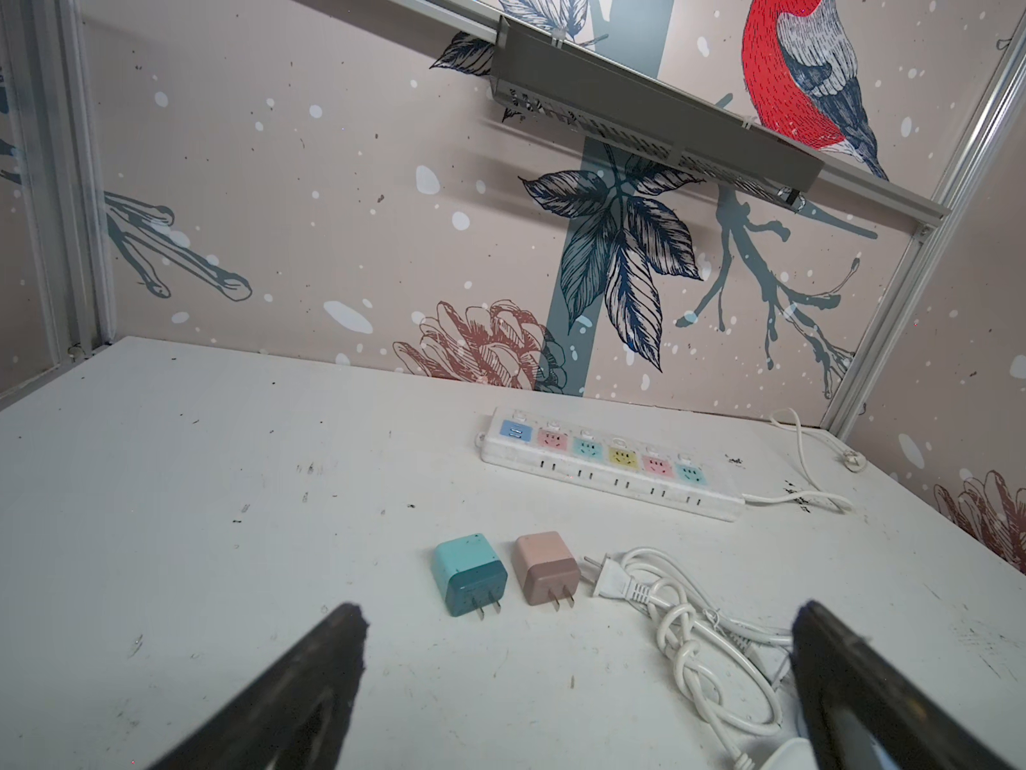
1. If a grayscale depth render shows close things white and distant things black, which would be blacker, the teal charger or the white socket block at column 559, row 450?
the white socket block
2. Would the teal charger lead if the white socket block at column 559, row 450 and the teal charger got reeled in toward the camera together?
yes
